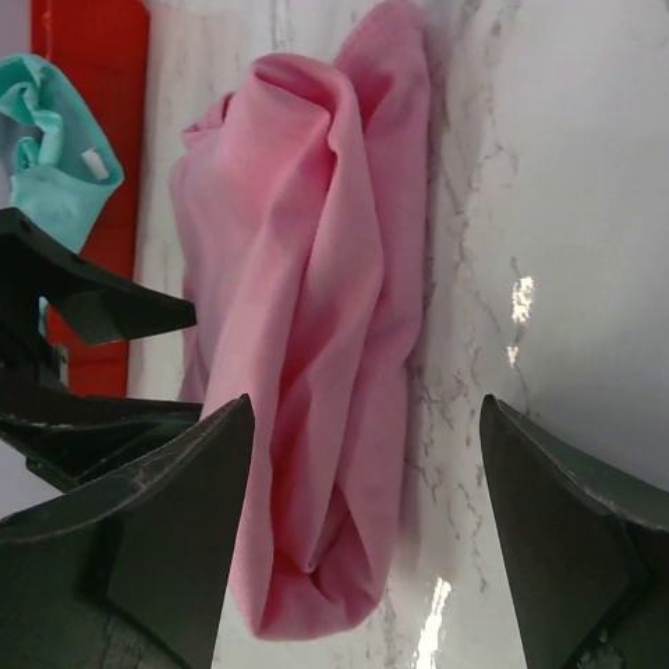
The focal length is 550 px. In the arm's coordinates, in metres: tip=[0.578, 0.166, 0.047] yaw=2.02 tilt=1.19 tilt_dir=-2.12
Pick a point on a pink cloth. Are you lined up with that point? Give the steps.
Pink cloth: pixel (298, 181)
Spot straight below the gripper: (456, 404)
Error right in the picture ≈ -0.028 m
Error up in the picture ≈ 0.069 m
Picture right, in the arm's axes = (cos(yaw), sin(yaw)) = (cos(2.02), sin(2.02)) = (-0.434, 0.901)
Picture up, in the arm's axes = (-sin(yaw), cos(yaw)) = (-0.901, -0.434)
Move = error right × picture right + error up × picture up = -0.028 × (-0.434, 0.901) + 0.069 × (-0.901, -0.434) = (-0.050, -0.055) m
New position = tip + move = (0.578, 0.166) + (-0.050, -0.055) = (0.528, 0.111) m
Length of the move = √((-0.050)² + (-0.055)²) = 0.074 m
Lined up (within 0.02 m)? 0.074 ≥ 0.02, so no
